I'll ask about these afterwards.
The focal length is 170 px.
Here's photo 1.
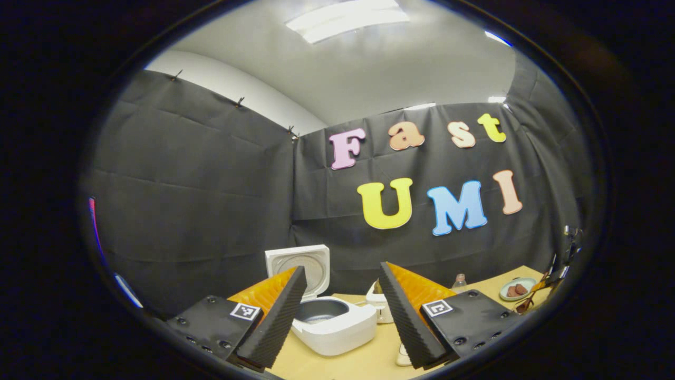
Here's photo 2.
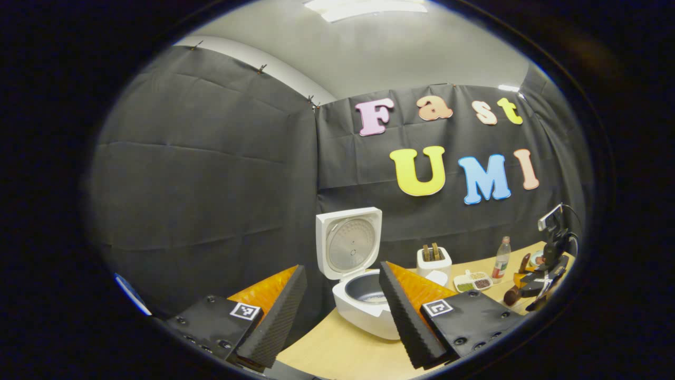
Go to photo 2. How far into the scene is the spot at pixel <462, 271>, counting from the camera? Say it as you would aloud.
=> Fifty-seven centimetres
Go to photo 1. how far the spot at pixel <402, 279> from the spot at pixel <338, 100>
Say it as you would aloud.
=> Three hundred nineteen centimetres
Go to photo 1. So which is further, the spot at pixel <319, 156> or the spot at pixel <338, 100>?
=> The spot at pixel <338, 100>
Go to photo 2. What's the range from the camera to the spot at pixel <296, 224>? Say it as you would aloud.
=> Ninety-eight centimetres
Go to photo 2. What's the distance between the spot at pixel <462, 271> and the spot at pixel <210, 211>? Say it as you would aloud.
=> One hundred eighteen centimetres
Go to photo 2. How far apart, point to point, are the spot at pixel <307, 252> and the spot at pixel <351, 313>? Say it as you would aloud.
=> Sixty-seven centimetres
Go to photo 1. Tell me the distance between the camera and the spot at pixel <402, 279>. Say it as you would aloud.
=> Eleven centimetres
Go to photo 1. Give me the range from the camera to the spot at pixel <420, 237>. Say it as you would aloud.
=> Eighty-four centimetres
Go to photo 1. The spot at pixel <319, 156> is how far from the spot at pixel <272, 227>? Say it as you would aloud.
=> Seventy-two centimetres
